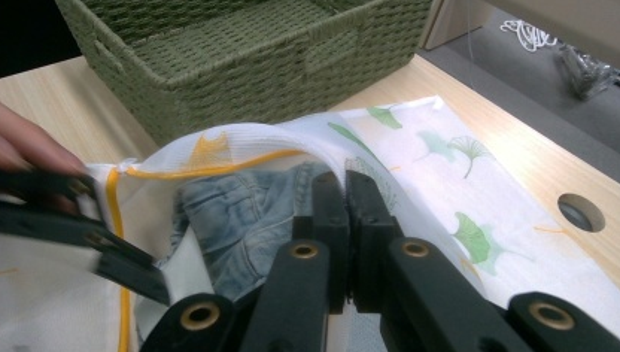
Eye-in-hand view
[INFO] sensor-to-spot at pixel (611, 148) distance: 57.4 inches.
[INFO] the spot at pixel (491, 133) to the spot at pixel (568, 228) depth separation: 3.0 inches.
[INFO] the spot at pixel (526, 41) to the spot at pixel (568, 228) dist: 83.5 inches.
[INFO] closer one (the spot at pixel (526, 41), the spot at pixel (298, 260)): The spot at pixel (298, 260).
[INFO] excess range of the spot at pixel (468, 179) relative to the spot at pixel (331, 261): 11.3 inches.
